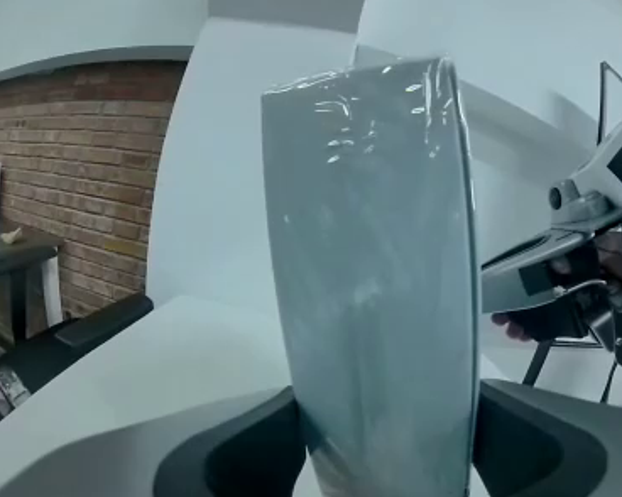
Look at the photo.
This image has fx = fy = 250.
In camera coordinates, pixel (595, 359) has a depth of 683 mm.
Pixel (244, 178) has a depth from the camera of 603 mm.
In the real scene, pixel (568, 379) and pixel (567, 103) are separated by 1216 mm, point to point.
